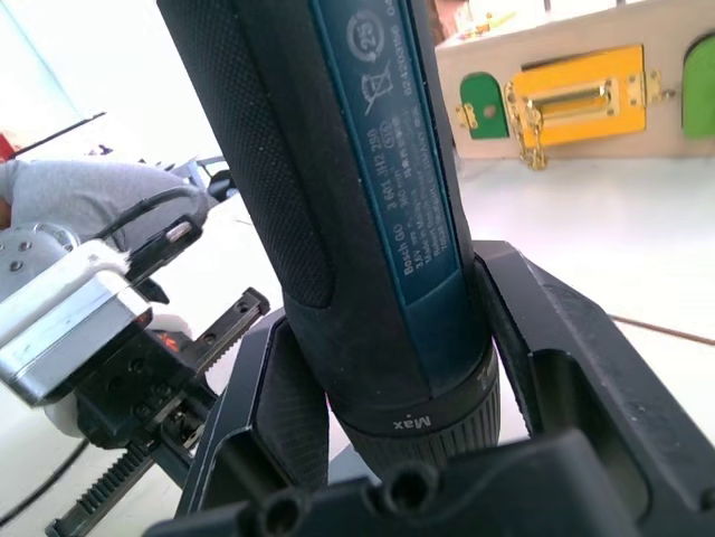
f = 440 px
Operator: Work out how far the thick dark blue-black electric screwdriver at [345, 190] is from the camera's viewpoint. (Unit: centimetres) Number only.
Robot: 5.7
Operator: Which of these is closer to the viewer: point [526, 58] or point [442, 326]?
Robot: point [442, 326]
Operator: In three-dimensional space, how far apart are point [375, 290] and the thick dark blue-black electric screwdriver at [345, 190]? (Unit: centimetres) Number only.
Robot: 1.5
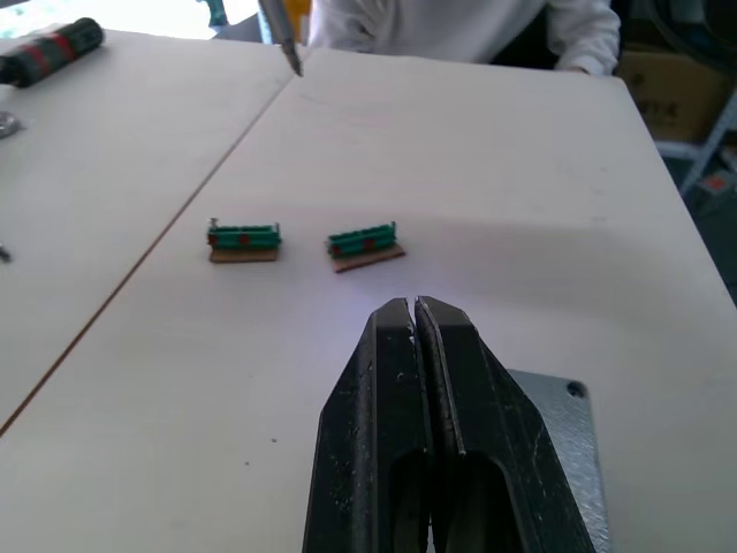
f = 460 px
Operator: Work out how far point [339, 29] is from the camera's viewpoint. (Unit: centimetres) Number only.
Robot: 74.7
Operator: In three-dimensional space, how far apart are point [407, 240] and point [394, 279]? (Unit: centimetres) Number only.
Robot: 4.0
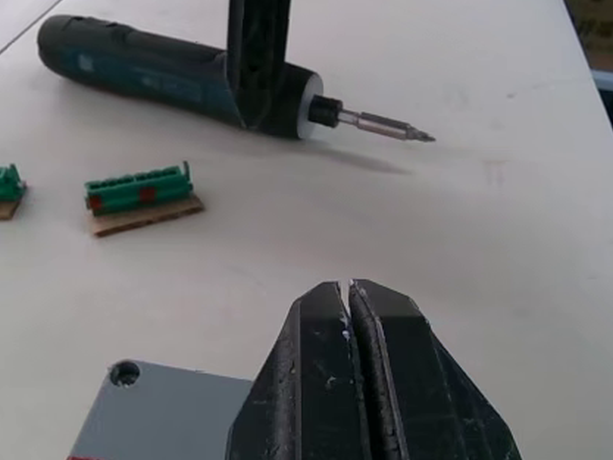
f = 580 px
Operator: Work out how far point [83, 112] is from the camera's viewpoint. (Unit: centimetres) Number only.
Robot: 33.1
Operator: In three-dimensional space, how far apart are point [313, 272] and point [2, 431]? (Unit: centimetres) Number only.
Robot: 13.1
